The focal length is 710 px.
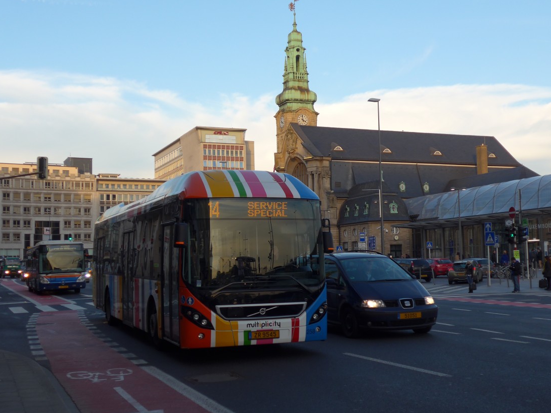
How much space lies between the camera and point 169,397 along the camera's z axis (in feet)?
28.4

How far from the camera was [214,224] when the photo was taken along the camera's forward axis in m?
11.2

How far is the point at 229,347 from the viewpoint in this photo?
13.6 metres

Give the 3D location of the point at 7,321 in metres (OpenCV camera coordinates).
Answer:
(-7.90, 3.38, 21.05)

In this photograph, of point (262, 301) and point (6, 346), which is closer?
point (262, 301)

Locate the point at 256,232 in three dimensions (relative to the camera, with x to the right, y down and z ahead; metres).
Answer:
(-0.30, 0.42, 11.29)

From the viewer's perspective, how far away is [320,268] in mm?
11608

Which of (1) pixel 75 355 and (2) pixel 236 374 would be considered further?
(1) pixel 75 355

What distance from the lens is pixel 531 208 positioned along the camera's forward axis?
6359 cm

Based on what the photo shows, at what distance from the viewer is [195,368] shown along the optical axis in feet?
35.9

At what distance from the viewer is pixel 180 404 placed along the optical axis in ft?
26.9

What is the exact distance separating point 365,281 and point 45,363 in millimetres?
6367

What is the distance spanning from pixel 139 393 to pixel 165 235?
387 centimetres

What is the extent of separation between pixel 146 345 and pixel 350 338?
406 centimetres

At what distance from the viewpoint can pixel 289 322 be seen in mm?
11175

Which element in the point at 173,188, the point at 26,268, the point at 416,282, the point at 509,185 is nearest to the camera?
the point at 173,188

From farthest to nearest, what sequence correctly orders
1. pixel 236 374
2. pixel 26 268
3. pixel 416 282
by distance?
pixel 26 268, pixel 416 282, pixel 236 374

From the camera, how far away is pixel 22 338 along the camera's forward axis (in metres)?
16.0

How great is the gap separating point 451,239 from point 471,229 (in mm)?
3340

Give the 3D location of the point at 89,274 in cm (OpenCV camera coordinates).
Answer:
(-1915, 699, 7352)

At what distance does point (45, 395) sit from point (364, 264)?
826 cm

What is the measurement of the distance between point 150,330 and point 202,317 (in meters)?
2.94

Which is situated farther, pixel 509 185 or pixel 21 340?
pixel 509 185
